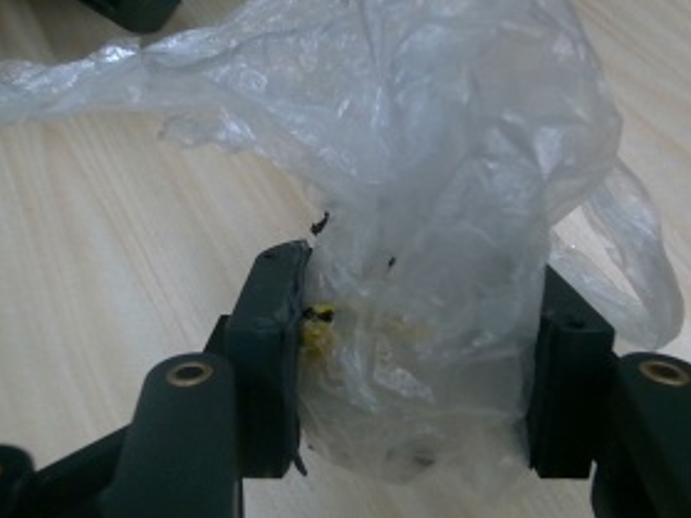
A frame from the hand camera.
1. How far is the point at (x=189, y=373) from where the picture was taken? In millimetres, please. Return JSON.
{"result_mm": 74}
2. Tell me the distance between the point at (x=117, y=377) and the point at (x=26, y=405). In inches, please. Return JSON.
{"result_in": 1.1}
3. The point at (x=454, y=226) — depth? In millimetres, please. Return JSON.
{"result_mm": 90}
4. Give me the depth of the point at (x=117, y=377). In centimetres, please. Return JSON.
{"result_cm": 16.4}
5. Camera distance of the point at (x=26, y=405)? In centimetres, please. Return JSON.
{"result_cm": 16.2}
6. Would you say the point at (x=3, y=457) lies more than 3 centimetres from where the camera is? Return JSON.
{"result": true}
